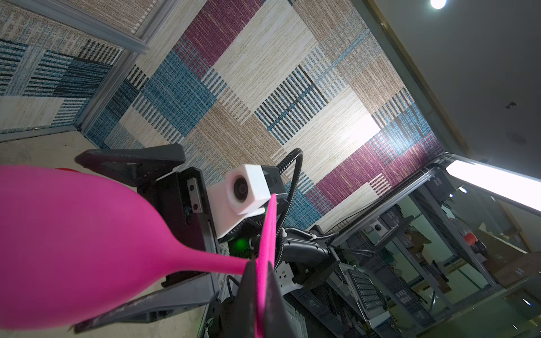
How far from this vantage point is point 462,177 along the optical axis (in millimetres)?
598

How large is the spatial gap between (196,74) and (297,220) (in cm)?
66.3

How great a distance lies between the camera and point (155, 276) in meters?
0.106

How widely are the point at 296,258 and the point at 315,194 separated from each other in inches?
16.04

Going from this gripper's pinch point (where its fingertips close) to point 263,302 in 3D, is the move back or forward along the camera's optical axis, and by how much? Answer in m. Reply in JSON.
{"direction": "back", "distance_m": 0.025}

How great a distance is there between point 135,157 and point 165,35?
0.658 m

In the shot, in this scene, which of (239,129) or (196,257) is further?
(239,129)

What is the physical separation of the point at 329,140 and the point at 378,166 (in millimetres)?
223

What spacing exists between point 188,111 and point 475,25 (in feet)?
7.762

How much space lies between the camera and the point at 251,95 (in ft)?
2.212

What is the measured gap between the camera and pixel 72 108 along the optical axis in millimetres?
646

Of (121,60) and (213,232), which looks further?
(121,60)

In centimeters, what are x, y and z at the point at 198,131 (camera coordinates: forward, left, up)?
(72.4, 23.3, 11.6)

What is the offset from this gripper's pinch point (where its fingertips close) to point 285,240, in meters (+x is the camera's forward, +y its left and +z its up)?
(0.271, -0.049, -0.087)

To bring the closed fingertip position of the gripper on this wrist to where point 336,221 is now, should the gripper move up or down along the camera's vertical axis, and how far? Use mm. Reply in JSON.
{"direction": "down", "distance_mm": 182}

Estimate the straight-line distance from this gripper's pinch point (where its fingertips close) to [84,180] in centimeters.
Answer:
10.3

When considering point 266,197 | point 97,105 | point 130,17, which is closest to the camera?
point 266,197

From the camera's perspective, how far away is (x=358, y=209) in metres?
0.789

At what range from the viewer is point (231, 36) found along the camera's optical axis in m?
0.627

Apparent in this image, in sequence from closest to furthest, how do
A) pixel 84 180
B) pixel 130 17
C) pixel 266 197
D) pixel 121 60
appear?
1. pixel 84 180
2. pixel 266 197
3. pixel 130 17
4. pixel 121 60

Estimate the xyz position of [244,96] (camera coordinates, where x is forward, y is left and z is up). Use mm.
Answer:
(677, 54, 223)

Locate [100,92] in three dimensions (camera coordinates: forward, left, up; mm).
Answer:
(679, 572, 237)

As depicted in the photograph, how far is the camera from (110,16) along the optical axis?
510 millimetres

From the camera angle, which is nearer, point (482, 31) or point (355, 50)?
point (355, 50)

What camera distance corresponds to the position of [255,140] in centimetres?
72.0

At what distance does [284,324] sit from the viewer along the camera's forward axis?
61mm

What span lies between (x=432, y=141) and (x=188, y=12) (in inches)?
37.63
